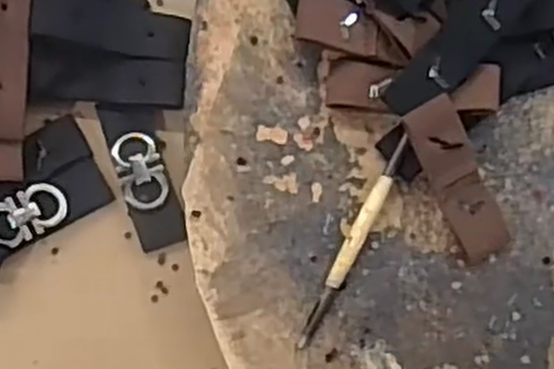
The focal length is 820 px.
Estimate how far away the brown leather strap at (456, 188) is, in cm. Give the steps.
Endpoints: (425, 104), (490, 256)
Physical span: about 6.1 cm
Span in the image = sqrt((490 - 425)^2 + (256 - 104)^2) = 165 px
Distance = focal length * physical span / span in the image = 820 * 6.1 / 165 = 30.3 cm
